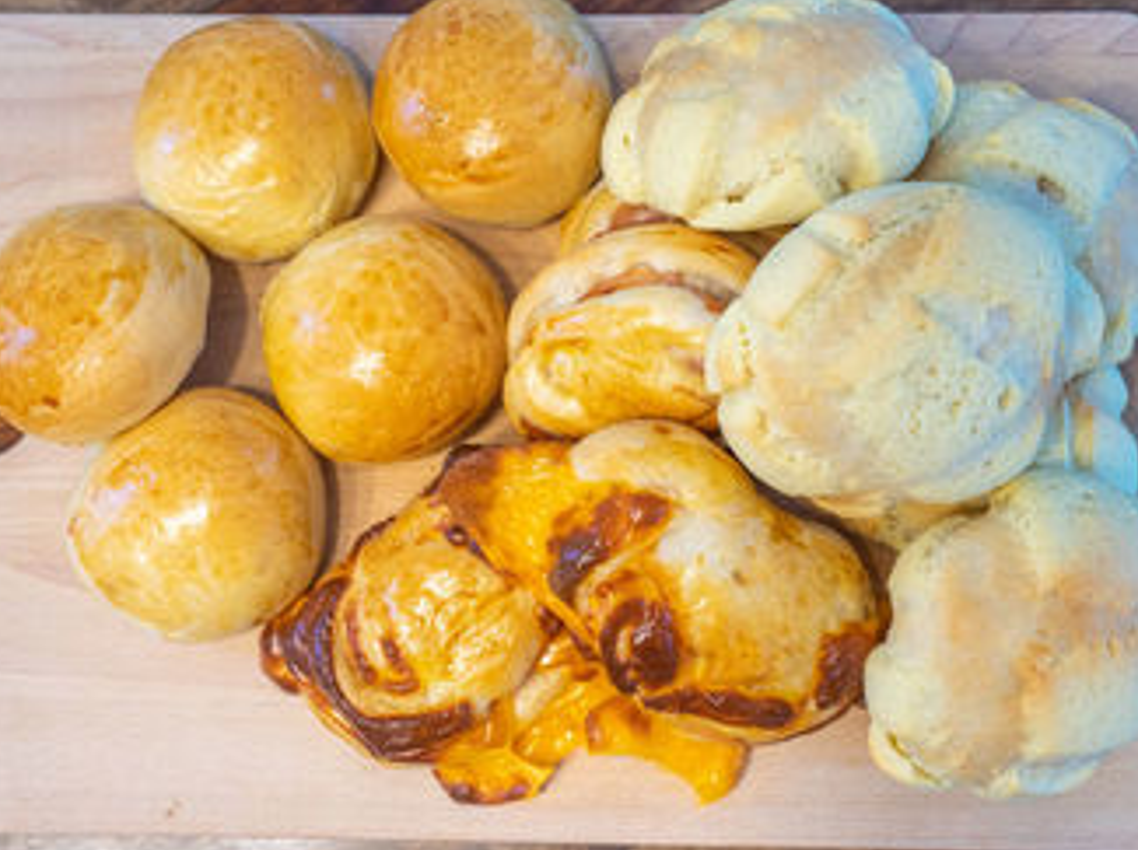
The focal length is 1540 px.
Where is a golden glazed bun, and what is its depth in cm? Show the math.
Location: (677, 575)
Edges: (470, 456), (856, 680)
Span in the image = sqrt((856 - 470)^2 + (680 - 456)^2) = 446 px
Actual span ≈ 12.7 cm
Depth = focal length * actual span / span in the image = 1540 * 12.7 / 446 = 43.9 cm
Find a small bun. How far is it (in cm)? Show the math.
Location: (901, 348)
Edges: (719, 414), (1083, 281)
Span in the image = sqrt((1083 - 719)^2 + (414 - 281)^2) = 388 px
Actual span ≈ 10.0 cm
Depth = focal length * actual span / span in the image = 1540 * 10.0 / 388 = 39.7 cm
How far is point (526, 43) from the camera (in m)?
0.477
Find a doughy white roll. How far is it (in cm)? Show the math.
Location: (775, 110)
Edges: (604, 159), (940, 64)
Span in the image = sqrt((940 - 604)^2 + (159 - 64)^2) = 349 px
Actual span ≈ 9.9 cm
Depth = focal length * actual span / span in the image = 1540 * 9.9 / 349 = 43.7 cm
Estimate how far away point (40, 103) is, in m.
0.531
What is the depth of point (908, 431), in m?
0.397
